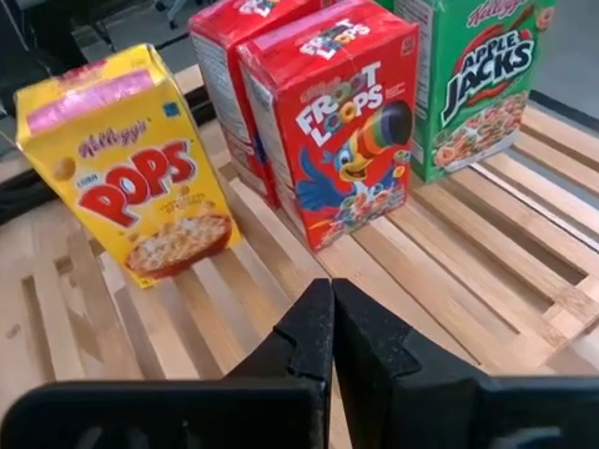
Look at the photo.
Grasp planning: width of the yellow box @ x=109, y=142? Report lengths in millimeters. Around 71 mm.
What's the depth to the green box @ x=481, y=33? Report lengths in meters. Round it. Around 0.20 m.
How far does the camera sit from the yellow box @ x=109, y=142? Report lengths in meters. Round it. Around 0.18 m.
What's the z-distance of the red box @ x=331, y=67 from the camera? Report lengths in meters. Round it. Around 0.16 m.
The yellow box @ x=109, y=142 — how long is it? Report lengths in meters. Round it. Around 0.13 m.
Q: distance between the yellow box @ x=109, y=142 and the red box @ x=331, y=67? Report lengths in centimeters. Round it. Around 11 cm.
